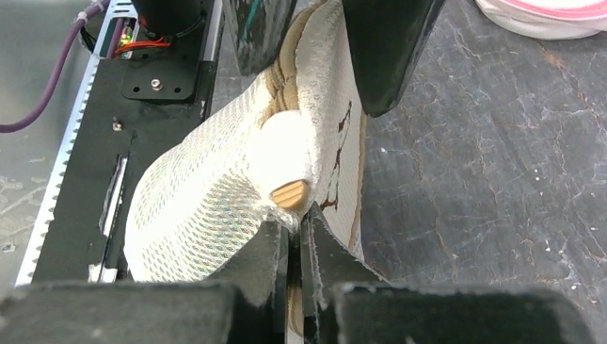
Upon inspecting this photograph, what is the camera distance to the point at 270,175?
0.116 metres

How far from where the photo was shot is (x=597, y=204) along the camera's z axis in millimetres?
337

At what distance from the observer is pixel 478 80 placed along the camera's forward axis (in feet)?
1.278

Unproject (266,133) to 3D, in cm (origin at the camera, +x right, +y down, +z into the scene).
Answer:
(-1.1, -1.1, 12.1)

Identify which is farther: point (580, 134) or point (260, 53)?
point (580, 134)

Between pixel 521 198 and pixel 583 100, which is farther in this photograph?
pixel 583 100

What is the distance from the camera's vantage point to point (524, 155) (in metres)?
0.356

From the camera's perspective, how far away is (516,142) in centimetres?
36.1

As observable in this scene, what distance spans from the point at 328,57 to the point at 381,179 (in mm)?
219

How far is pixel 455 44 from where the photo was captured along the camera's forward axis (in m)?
0.408

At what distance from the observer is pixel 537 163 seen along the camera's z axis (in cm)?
35.3

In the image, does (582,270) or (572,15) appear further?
(572,15)

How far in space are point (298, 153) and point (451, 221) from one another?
253 mm

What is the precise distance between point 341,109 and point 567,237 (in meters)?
0.271

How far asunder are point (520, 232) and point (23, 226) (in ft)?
1.348

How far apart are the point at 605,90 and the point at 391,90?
0.350m

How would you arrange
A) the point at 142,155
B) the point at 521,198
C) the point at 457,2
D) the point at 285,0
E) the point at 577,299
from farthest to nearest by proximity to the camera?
the point at 457,2
the point at 142,155
the point at 521,198
the point at 577,299
the point at 285,0

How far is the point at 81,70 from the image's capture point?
0.406m

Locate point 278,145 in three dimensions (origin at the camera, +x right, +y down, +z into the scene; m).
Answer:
(-0.007, -0.008, 0.117)

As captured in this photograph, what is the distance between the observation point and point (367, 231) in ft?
1.090

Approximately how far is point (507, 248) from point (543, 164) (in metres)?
0.086

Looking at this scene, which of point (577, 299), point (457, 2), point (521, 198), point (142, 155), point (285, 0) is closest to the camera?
point (285, 0)

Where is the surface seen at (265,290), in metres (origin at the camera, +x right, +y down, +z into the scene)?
(-0.007, 0.021, 0.071)
